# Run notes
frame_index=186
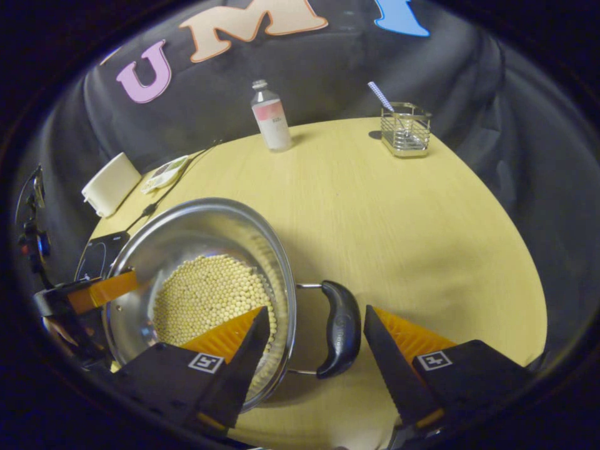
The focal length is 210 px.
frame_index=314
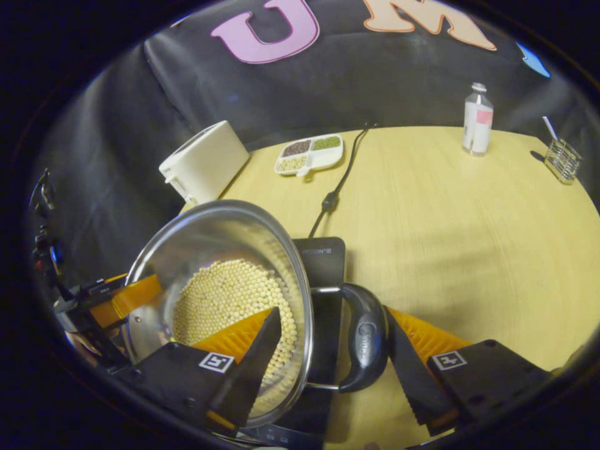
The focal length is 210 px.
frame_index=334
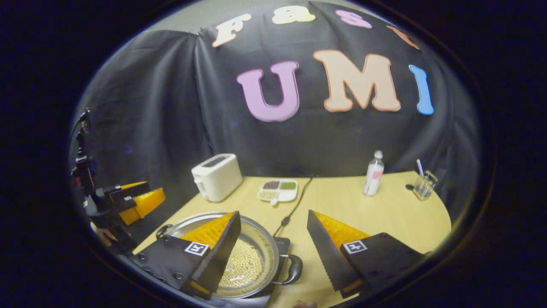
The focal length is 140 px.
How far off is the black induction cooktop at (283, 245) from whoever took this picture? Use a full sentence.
The range from the camera to the black induction cooktop at (283, 245) is 253 mm.
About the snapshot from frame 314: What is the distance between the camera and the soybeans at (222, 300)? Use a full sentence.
In camera coordinates, the soybeans at (222, 300) has a depth of 221 mm.
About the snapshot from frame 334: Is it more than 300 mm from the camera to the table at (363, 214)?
Yes
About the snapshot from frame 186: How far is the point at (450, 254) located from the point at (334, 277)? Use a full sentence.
The distance from the point at (450, 254) to the point at (334, 277) is 146 mm.
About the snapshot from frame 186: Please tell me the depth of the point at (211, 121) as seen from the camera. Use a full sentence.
From where the picture was taken, the point at (211, 121) is about 527 mm away.
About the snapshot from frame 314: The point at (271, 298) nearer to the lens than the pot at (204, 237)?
Yes
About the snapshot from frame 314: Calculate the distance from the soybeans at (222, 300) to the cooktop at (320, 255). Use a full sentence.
The distance from the soybeans at (222, 300) to the cooktop at (320, 255) is 137 mm.
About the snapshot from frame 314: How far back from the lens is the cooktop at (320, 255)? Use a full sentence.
The cooktop at (320, 255) sits 214 mm from the camera.
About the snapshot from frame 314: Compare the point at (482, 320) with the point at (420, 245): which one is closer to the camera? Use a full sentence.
Comparing how far the point at (482, 320) and the point at (420, 245) are from the camera, the nearer is the point at (482, 320).
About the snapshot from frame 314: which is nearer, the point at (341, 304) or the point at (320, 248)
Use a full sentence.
Between the point at (341, 304) and the point at (320, 248), the one that comes first in depth is the point at (341, 304).
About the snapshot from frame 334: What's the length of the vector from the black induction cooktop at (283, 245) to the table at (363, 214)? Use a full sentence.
The real-world distance between the black induction cooktop at (283, 245) and the table at (363, 214) is approximately 295 mm.
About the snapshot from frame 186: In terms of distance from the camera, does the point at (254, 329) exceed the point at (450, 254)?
No
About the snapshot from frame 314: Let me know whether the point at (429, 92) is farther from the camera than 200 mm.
Yes
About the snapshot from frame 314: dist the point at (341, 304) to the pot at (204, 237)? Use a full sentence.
The point at (341, 304) and the pot at (204, 237) sit about 191 mm from each other.
